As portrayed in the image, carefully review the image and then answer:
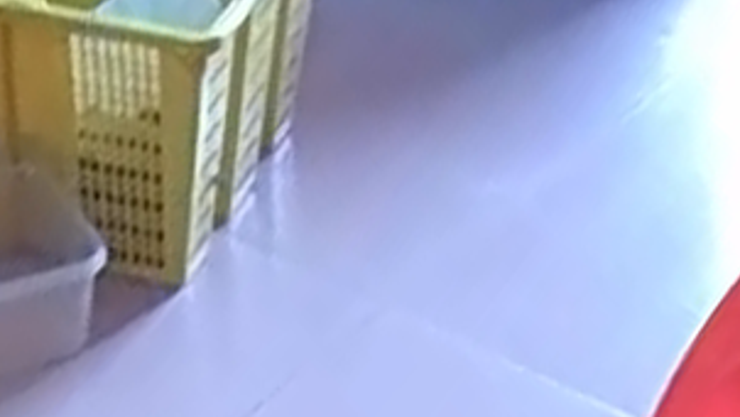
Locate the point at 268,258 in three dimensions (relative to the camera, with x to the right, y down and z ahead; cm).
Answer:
(-9.3, 4.6, 168.0)

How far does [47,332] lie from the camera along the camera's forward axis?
1.487m

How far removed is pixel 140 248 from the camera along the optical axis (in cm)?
145.5

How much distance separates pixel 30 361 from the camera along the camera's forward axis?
151.3cm

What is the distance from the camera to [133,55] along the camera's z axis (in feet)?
4.618

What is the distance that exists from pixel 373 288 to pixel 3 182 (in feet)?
1.248

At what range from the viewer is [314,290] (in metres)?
1.697

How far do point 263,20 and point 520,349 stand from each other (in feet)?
1.214

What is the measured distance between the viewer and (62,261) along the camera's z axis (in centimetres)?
146.7

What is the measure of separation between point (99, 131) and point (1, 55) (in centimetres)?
10.2

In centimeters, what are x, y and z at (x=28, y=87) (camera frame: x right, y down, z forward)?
(-27.0, -9.6, 145.2)

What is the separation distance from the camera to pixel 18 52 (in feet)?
4.750

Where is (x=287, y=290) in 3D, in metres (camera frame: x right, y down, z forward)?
(-0.076, 0.076, 1.692)

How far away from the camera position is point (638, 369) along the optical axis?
144.9 cm

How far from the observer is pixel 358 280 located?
5.599 feet
